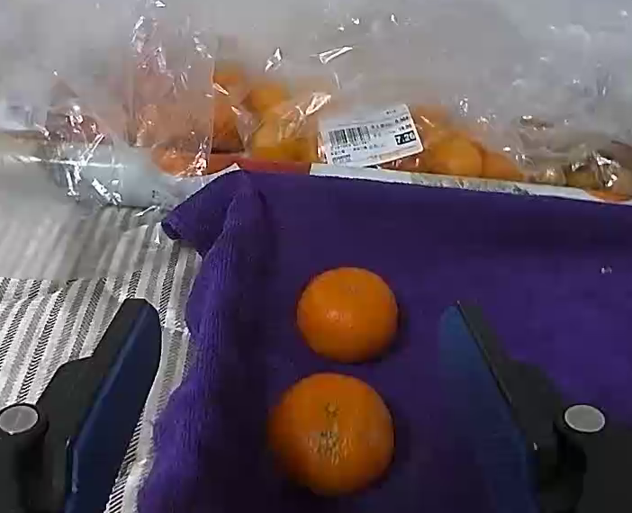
Checking pixel <154, 49> against pixel <352, 310>, the farther from the camera turns out to be pixel <154, 49>.
The actual distance between the purple towel located at <536, 291> and pixel <573, 301> is close to 2.1 cm.
Of the two, the purple towel located at <536, 291> and pixel <486, 16>, the one nearest the camera is the purple towel located at <536, 291>.
